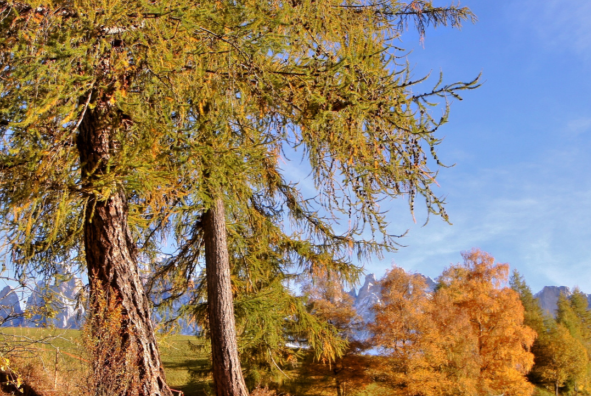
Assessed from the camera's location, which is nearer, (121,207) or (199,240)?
(121,207)

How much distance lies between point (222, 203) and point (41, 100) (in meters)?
4.74

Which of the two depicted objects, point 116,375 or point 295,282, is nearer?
point 116,375

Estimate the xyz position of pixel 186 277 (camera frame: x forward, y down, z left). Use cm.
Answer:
(1122, 185, 253)

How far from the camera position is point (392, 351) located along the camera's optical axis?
21.8 meters

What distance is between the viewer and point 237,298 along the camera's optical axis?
10.5m

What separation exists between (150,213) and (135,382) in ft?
9.19

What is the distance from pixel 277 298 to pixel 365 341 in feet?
43.7

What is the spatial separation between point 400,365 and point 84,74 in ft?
63.0

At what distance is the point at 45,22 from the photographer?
5.58 m

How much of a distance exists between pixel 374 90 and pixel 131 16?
320 cm

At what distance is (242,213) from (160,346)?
10.9 ft

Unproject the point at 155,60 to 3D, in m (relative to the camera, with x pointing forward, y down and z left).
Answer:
(6.03, -1.66, 1.71)

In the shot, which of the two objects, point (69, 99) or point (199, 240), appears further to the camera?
point (199, 240)

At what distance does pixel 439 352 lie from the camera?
21.1m

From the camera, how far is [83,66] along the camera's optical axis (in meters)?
5.71

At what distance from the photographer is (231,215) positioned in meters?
10.7

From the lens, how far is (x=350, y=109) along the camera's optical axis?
6.66 m

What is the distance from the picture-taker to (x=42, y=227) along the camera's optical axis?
22.3 feet

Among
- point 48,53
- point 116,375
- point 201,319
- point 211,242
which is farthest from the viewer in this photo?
point 201,319

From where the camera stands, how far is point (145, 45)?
6342mm

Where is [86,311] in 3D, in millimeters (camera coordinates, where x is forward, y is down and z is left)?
(6556, 1557, 2875)

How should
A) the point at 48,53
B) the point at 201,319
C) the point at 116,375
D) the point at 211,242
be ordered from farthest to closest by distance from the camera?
the point at 201,319, the point at 211,242, the point at 116,375, the point at 48,53
